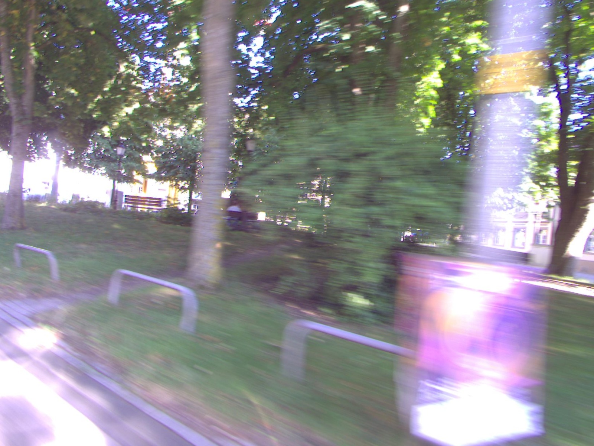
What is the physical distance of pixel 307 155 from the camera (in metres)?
5.25

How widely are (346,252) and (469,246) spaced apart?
228cm

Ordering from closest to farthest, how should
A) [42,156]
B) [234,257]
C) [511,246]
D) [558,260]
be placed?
[511,246]
[234,257]
[558,260]
[42,156]

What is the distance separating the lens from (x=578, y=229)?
1396cm

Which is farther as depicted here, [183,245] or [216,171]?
[183,245]

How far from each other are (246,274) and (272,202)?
3.06m

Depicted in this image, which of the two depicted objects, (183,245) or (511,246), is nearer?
(511,246)

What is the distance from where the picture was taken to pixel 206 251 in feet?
18.2

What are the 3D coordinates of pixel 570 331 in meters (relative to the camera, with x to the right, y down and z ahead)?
(3.69, 1.40, 4.72)

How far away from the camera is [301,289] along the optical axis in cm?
602

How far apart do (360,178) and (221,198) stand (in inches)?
87.1

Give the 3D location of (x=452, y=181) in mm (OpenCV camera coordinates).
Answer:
(2227, -565, 5141)

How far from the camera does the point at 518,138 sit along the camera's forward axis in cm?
192

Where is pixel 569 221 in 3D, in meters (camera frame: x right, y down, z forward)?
(11.11, -0.06, 14.36)

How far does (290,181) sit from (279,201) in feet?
3.08

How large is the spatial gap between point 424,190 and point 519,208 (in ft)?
7.53

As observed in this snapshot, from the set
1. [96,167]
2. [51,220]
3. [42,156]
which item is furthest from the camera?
[96,167]

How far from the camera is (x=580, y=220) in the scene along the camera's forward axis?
13891 mm

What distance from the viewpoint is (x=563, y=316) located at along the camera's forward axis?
17.5ft

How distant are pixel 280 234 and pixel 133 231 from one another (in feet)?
28.4

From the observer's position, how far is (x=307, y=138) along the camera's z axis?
17.1 ft

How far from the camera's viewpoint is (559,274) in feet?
46.4

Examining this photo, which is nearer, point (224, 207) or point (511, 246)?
point (511, 246)
